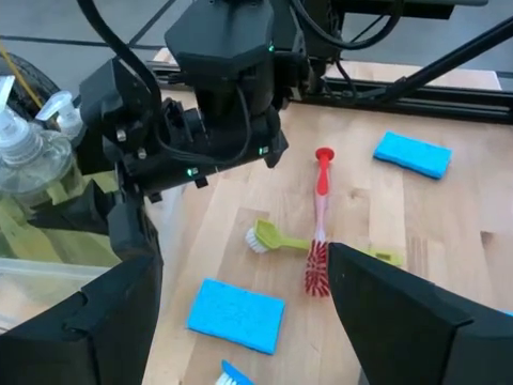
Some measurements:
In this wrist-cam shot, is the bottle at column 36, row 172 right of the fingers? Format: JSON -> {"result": false}
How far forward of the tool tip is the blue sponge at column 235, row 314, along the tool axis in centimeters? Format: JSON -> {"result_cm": 23.8}
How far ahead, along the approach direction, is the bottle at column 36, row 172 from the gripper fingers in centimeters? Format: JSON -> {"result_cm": 16.2}
